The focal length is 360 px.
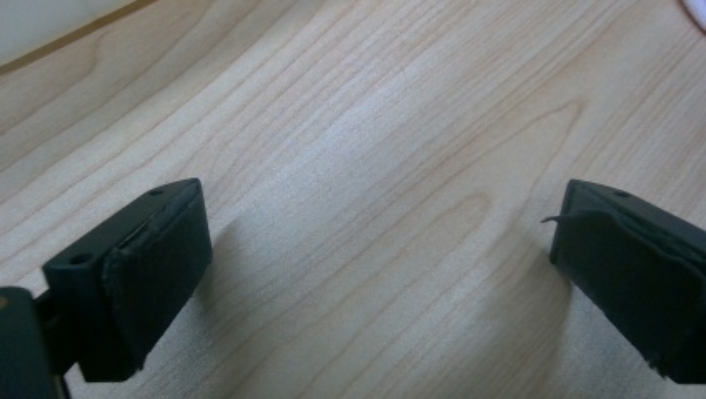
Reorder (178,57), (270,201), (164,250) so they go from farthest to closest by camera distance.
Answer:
(178,57), (270,201), (164,250)

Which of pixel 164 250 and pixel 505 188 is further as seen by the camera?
pixel 505 188

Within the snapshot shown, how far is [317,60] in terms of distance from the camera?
0.399ft

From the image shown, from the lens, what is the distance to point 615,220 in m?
0.070

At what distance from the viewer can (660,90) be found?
4.62 inches

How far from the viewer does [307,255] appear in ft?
0.315

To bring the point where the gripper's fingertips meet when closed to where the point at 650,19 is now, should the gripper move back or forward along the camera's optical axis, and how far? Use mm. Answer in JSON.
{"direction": "forward", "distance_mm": 18}

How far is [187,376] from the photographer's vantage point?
3.33 inches

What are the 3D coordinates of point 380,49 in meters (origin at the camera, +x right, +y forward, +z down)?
(0.010, 0.124, -0.052)

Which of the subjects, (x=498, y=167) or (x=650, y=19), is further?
(x=650, y=19)

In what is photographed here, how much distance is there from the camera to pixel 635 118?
0.371 ft

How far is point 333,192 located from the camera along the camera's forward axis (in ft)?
0.338

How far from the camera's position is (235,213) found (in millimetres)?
101

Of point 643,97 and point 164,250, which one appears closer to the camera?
point 164,250

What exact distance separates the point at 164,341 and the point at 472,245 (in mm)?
82

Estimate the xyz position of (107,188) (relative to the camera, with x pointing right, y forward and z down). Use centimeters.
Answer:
(-7.0, 10.3, -0.3)

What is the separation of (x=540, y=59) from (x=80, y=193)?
15.1 cm

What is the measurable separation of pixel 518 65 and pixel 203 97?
105mm

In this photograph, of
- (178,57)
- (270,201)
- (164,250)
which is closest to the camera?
(164,250)

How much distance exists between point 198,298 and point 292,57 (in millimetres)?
82

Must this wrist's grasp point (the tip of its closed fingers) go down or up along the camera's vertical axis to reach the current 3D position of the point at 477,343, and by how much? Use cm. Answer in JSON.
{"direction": "down", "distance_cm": 2.9}

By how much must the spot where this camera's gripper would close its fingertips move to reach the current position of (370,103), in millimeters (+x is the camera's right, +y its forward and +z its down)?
(-5, 2, -37)

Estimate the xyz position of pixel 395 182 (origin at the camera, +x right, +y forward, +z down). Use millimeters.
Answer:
(13, 104, -5)

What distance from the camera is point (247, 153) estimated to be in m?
0.108

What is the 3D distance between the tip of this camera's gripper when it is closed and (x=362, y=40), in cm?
6.4

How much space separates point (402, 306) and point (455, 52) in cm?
8.7

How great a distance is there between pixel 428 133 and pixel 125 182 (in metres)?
0.091
